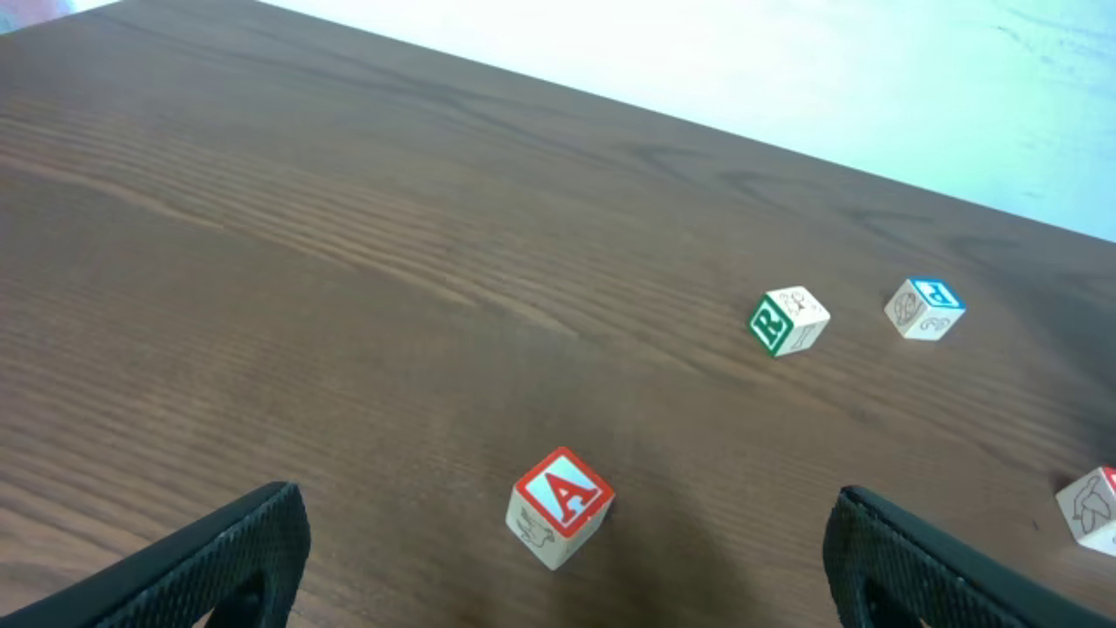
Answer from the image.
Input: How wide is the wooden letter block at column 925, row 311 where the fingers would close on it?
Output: Around 1.6 in
